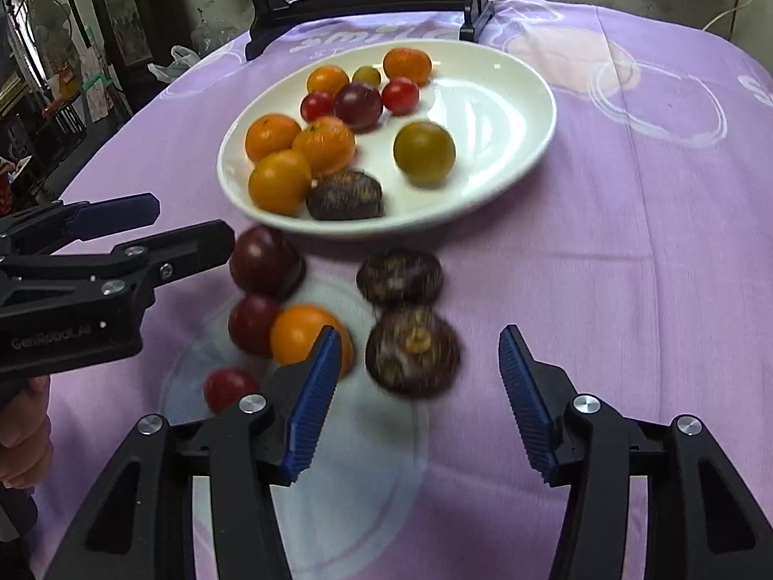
[request] If my eyes are on the orange fruit @ [305, 334] and I'm where the camera is, should I glance right or left to spot the yellow-green tomato @ [424, 152]?
[reply] right
[request] If you rotated this photo by 180 degrees, would the orange fruit @ [305, 334] be the higher of the two, compared with the yellow-green tomato @ [424, 152]?
[reply] yes
[request] Suppose the orange fruit @ [305, 334] is moved to where the yellow-green tomato @ [424, 152] now sits. Which way does it go in the image, left or right?
[reply] right
